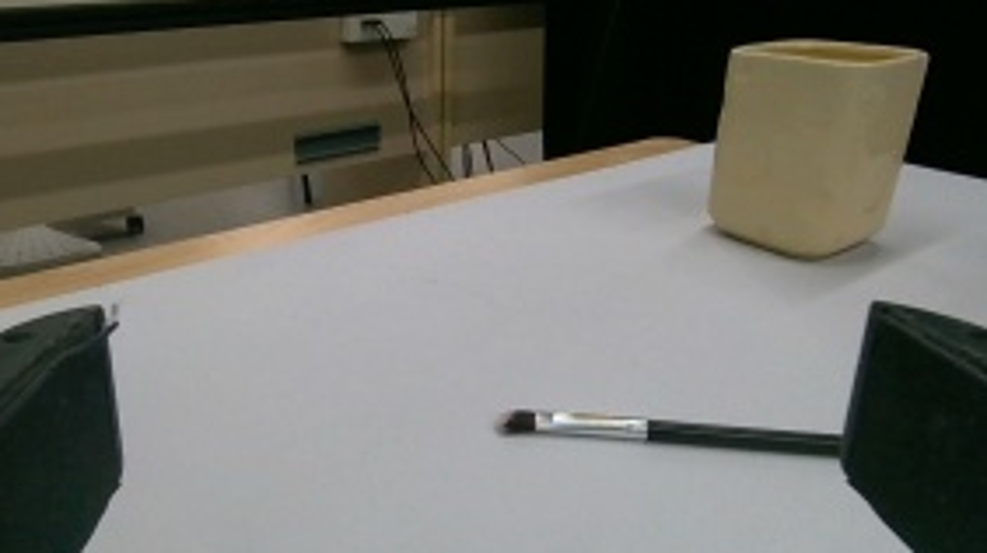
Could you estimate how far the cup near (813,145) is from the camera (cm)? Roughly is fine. The camera is 40 cm from the cup near (813,145).
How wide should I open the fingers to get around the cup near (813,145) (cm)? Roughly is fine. 10 cm wide.
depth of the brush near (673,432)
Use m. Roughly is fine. Maybe 0.28 m.
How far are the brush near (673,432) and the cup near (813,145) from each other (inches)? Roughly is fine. Estimated: 8 in.
